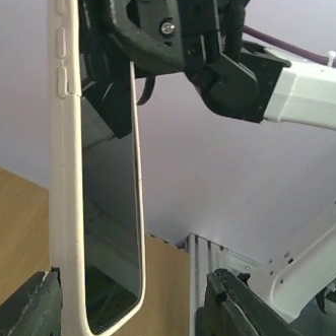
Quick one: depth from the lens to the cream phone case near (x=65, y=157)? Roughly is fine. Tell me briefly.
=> 129 millimetres, roughly.
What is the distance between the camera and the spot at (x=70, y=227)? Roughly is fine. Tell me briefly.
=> 125 millimetres or so.
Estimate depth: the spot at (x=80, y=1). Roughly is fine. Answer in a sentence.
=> I'd say 152 millimetres.
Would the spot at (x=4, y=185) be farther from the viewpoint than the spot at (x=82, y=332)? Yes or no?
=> Yes
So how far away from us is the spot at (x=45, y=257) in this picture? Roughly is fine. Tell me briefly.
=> Approximately 610 millimetres.
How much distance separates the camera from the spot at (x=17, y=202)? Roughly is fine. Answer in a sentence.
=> It's about 684 millimetres away.
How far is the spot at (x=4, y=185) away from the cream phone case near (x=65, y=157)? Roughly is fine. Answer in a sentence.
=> My estimate is 637 millimetres.
